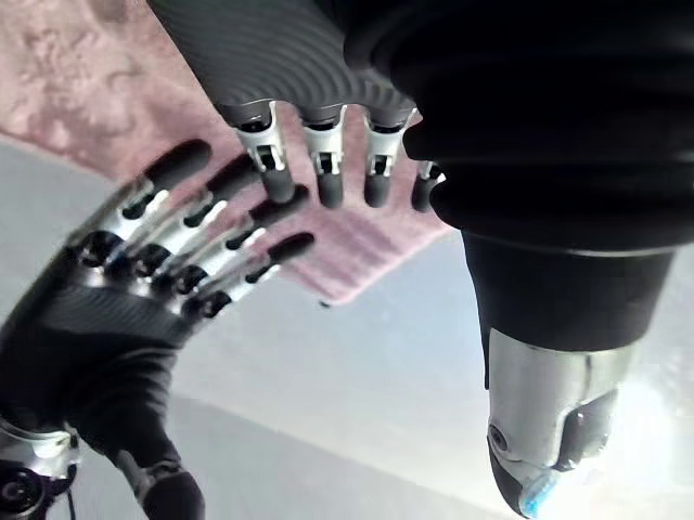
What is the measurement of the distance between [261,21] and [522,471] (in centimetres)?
12.6

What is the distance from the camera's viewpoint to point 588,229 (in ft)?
0.162

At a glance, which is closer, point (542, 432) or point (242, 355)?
point (542, 432)

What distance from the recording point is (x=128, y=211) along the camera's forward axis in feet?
0.414

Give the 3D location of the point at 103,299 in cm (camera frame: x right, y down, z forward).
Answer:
(-9.5, 1.0, 12.4)

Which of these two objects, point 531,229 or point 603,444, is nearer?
point 531,229

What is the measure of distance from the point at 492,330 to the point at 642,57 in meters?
0.057

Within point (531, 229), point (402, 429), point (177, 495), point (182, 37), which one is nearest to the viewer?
point (531, 229)

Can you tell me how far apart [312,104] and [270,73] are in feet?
0.043

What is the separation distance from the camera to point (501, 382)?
84 mm

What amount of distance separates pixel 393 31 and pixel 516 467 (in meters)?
0.105

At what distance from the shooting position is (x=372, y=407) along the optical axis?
2.088ft

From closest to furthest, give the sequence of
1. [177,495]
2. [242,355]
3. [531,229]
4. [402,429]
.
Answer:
[531,229] → [177,495] → [242,355] → [402,429]

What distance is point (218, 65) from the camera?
0.260ft

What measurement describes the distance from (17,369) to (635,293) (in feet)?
0.637

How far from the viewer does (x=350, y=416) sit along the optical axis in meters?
0.677

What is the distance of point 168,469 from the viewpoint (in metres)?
0.123

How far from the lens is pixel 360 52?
2.39 inches

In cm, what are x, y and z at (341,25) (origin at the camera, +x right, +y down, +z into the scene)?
(-0.3, -4.7, 6.3)

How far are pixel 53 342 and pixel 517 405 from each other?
157mm

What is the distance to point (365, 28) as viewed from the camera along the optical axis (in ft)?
0.182

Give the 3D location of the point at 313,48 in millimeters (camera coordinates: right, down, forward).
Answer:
(-10, -49, 72)

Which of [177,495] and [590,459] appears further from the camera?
[177,495]
